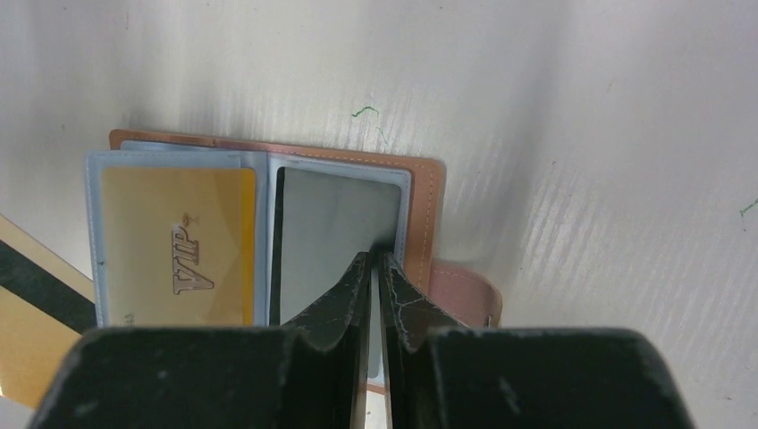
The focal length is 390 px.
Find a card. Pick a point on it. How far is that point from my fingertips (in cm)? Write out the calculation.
Where the fingertips would meet: pixel (372, 259), depth ≈ 15.0 cm
Card: pixel (177, 210), depth ≈ 14.0 cm
Forward = object depth − fingertip depth = 14.0 − 15.0 = -1.0 cm
Right of the fingertips ≈ -7.1 cm
Down from the fingertips ≈ -1.9 cm
Total distance = √(forward² + right² + down²) = √((-1.0)² + (-7.1)² + (-1.9)²) = 7.4 cm
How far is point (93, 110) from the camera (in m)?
0.19
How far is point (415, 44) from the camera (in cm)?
14.2
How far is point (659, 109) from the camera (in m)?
0.12
